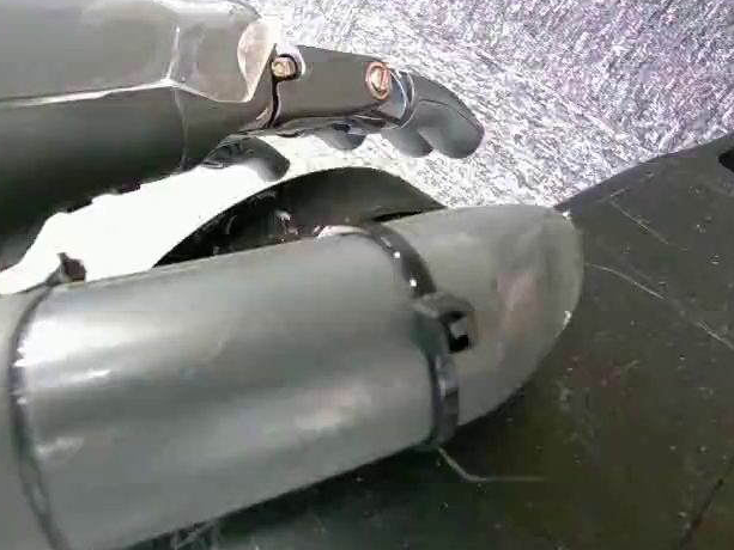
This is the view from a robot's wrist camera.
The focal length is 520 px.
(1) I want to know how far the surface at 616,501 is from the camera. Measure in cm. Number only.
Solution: 6
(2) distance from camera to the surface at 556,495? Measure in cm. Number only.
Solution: 6
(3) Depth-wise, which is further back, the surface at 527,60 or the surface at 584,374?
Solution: surface at 527,60
